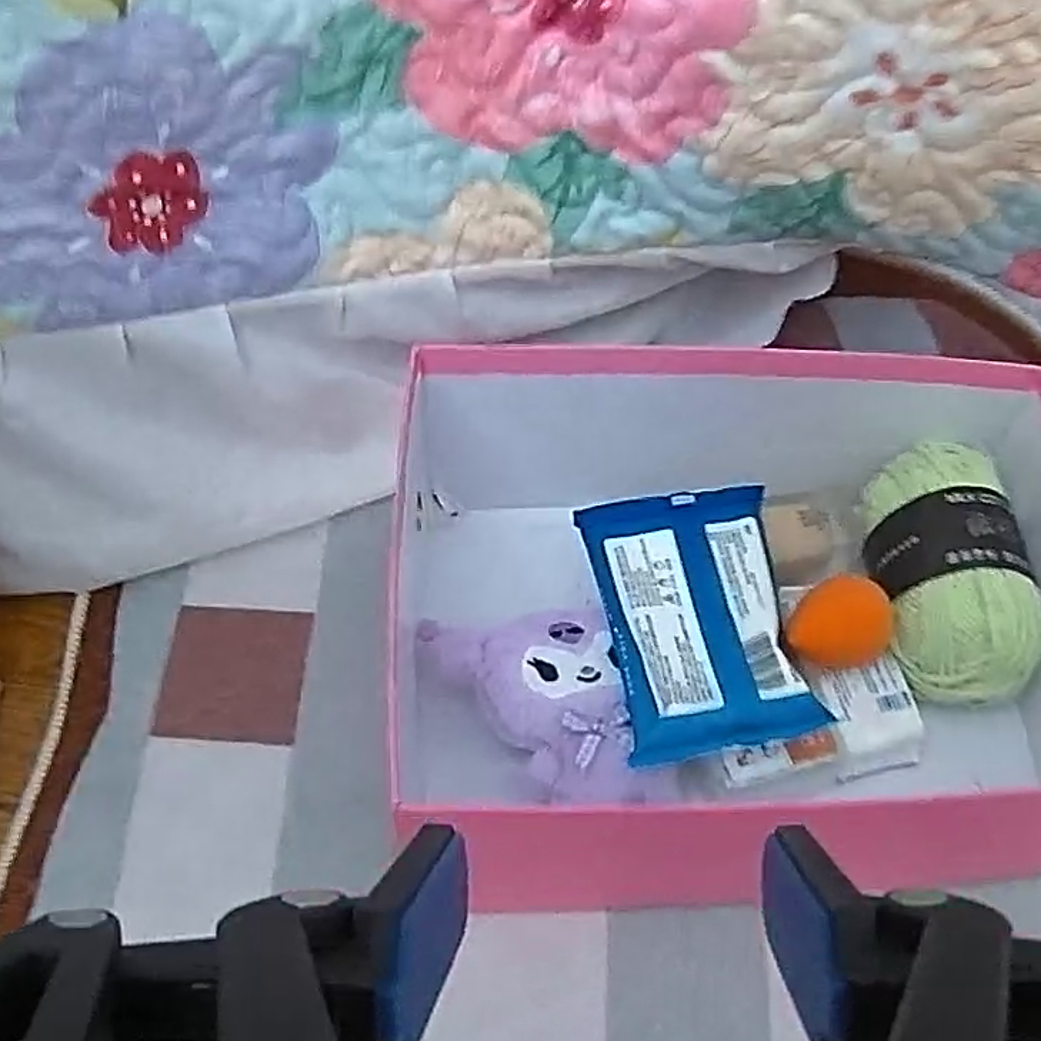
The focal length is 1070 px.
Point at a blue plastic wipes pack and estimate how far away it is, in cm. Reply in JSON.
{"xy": [684, 580], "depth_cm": 44.6}
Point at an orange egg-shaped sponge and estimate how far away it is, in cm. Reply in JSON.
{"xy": [844, 626], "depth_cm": 43.9}
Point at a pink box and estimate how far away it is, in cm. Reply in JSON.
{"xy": [519, 439], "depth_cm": 47.9}
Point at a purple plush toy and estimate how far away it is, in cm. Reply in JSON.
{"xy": [541, 677], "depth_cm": 42.8}
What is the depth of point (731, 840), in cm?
35.3
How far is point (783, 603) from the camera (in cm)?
48.0
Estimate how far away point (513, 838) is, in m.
0.34
